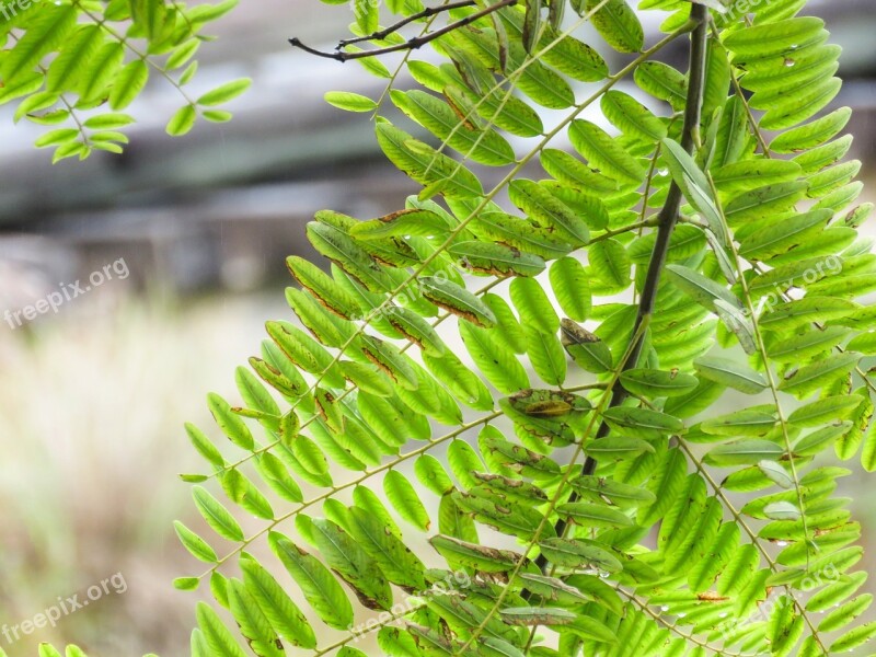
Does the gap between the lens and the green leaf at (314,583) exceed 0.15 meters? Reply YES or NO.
YES.
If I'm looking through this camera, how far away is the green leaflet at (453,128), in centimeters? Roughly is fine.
35 centimeters.
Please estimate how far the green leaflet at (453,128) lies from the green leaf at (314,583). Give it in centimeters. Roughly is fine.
The distance is about 14 centimeters.
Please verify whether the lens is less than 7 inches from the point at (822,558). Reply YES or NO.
NO.
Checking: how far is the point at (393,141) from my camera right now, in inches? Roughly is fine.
Approximately 14 inches.
